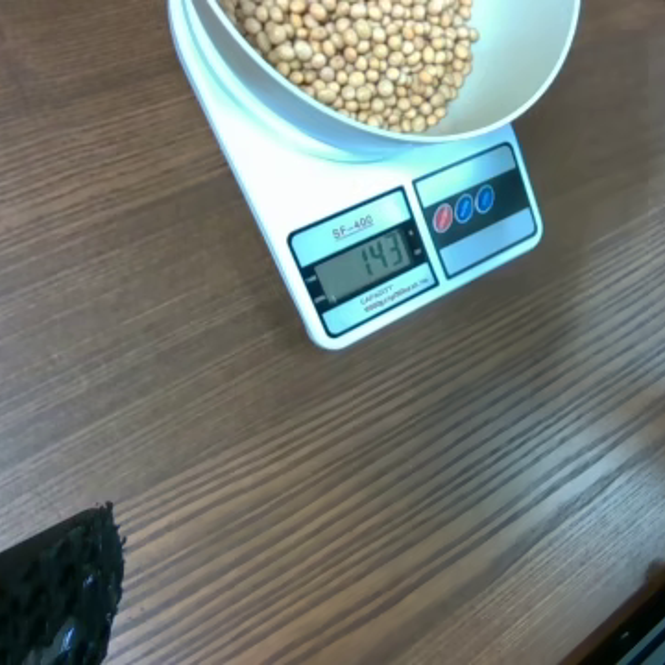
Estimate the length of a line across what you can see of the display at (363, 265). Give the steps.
True size ≈ 4.7 cm
Opposite edges: (324, 285), (405, 245)
Apparent size = sqrt((405 - 324)^2 + (285 - 245)^2) = 90 px
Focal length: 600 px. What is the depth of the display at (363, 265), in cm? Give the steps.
Distance from the camera = focal length * true size / apparent size = 600 * 4.7 / 90 = 31.3 cm
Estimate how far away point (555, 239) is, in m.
0.369
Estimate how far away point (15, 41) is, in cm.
25.2
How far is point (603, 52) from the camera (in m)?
0.388
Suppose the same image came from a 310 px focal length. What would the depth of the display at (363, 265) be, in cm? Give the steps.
Distance from the camera = focal length * true size / apparent size = 310 * 4.7 / 90 = 16.2 cm
